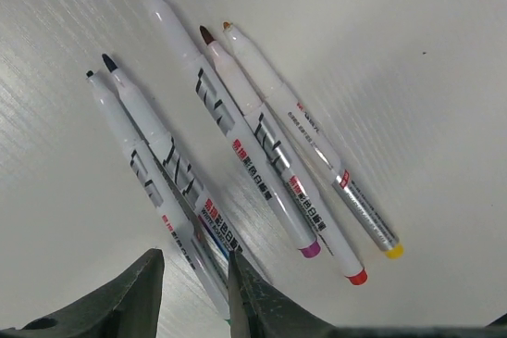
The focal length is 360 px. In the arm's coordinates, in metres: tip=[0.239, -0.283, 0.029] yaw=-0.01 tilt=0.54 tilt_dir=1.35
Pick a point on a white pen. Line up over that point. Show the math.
White pen: at (276, 91)
Spot straight below the gripper: (209, 245)
Error right in the picture ~ 0.027 m
Error up in the picture ~ 0.065 m
Picture right, in the arm's axes = (cos(yaw), sin(yaw)) = (cos(-0.01), sin(-0.01)) = (1.000, -0.010)
Picture up, in the arm's axes = (-sin(yaw), cos(yaw)) = (0.010, 1.000)
Move = error right * picture right + error up * picture up = 0.027 * (1.000, -0.010) + 0.065 * (0.010, 1.000) = (0.028, 0.065) m
New position = tip + move = (0.239, -0.283) + (0.028, 0.065) = (0.267, -0.218) m
Length of the move = sqrt(0.028**2 + 0.065**2) = 0.071 m
Lined up before the move (within 0.02 m)? 0.071 >= 0.02, so no
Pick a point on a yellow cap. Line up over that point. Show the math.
Yellow cap: at (397, 252)
Spot straight below the gripper: (209, 245)
Error right in the picture ~ 0.090 m
Error up in the picture ~ -0.008 m
Picture right, in the arm's axes = (cos(yaw), sin(yaw)) = (cos(-0.01), sin(-0.01)) = (1.000, -0.010)
Picture up, in the arm's axes = (-sin(yaw), cos(yaw)) = (0.010, 1.000)
Move = error right * picture right + error up * picture up = 0.090 * (1.000, -0.010) + (-0.008) * (0.010, 1.000) = (0.090, -0.009) m
New position = tip + move = (0.239, -0.283) + (0.090, -0.009) = (0.329, -0.292) m
Length of the move = sqrt(0.090**2 + (-0.009)**2) = 0.090 m
Lined up before the move (within 0.02 m)? 0.090 >= 0.02, so no
